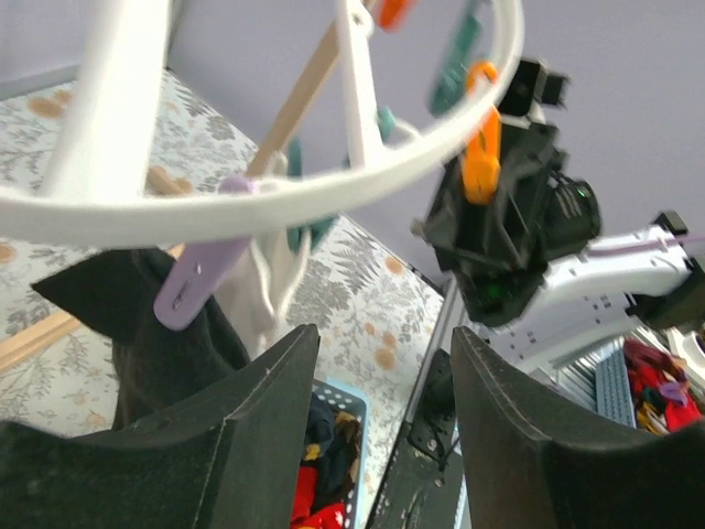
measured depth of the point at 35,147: 65.0 cm
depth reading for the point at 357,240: 89.5 cm
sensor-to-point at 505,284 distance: 40.6 cm
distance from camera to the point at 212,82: 93.9 cm
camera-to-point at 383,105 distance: 83.9 cm
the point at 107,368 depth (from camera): 53.2 cm
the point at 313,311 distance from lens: 73.6 cm
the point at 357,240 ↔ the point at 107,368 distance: 48.3 cm
